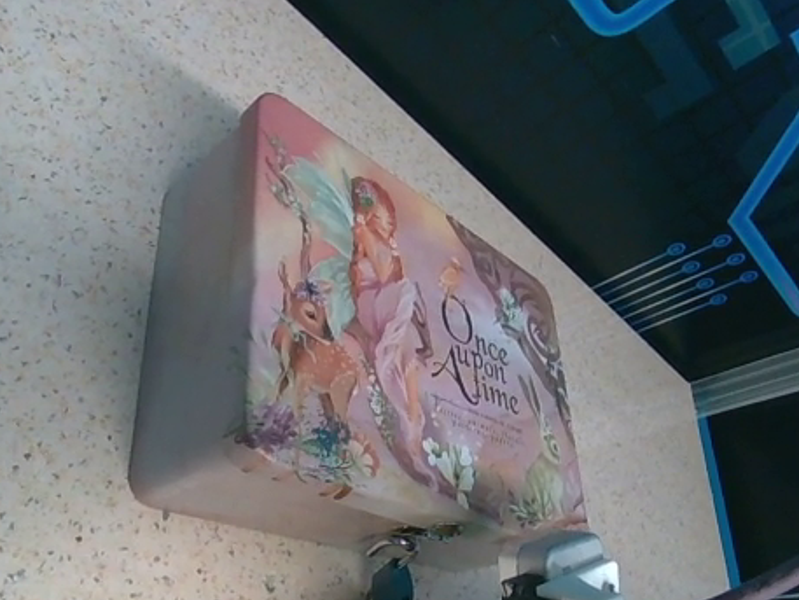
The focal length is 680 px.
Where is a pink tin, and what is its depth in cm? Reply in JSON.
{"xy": [352, 380], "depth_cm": 28.3}
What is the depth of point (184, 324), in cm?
29.1
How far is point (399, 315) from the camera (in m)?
0.32
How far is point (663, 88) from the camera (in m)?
0.58
